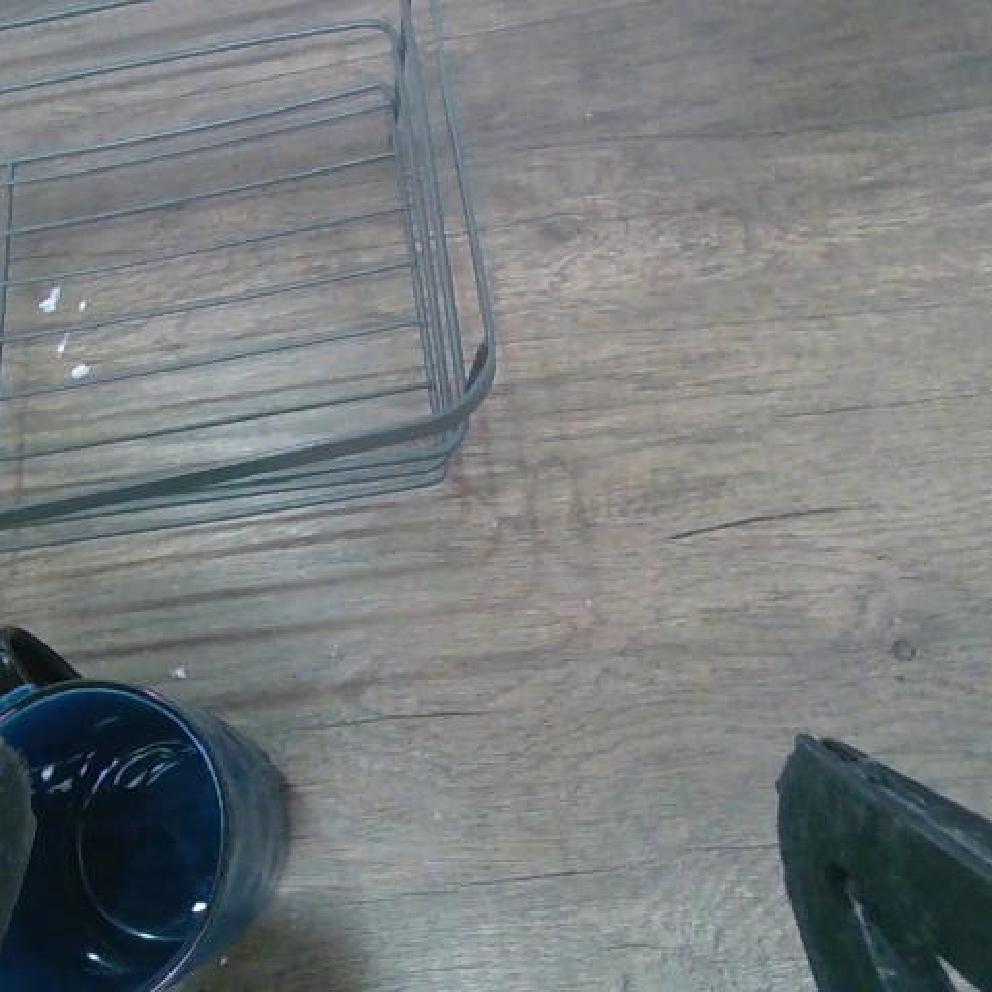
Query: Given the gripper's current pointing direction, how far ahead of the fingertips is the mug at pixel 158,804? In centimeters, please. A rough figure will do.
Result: 15 cm.
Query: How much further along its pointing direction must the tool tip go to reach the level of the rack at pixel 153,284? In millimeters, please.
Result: Estimated 321 mm.
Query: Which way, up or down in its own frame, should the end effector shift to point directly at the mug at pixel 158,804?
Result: You'd move down.
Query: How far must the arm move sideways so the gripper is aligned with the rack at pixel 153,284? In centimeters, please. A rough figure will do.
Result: Estimate: 12 cm left.
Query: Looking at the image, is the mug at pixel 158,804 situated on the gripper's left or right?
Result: Left, I think.
